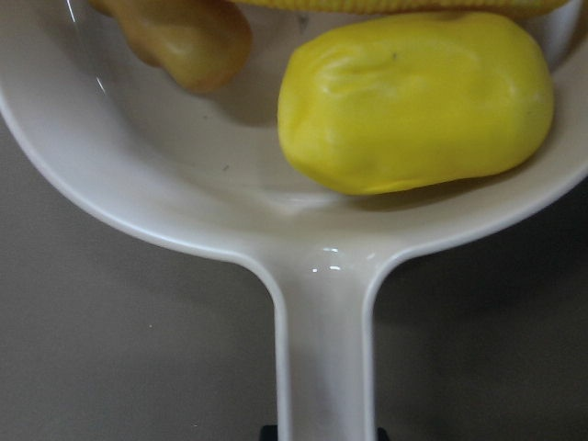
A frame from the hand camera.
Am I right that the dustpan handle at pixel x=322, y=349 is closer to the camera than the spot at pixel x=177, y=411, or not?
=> Yes.
